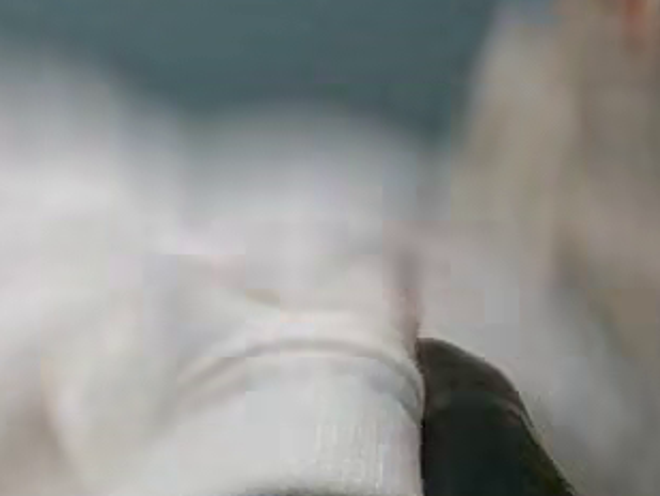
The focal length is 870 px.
Checking: how far is pixel (317, 343) from my camera right now? Use millimetres. 74mm
Between pixel (372, 336) and pixel (421, 366), how far is it? Use millimetres. 6mm
What is the Euclidean distance between pixel (500, 460) and pixel (259, 349)? Use millimetres. 23mm
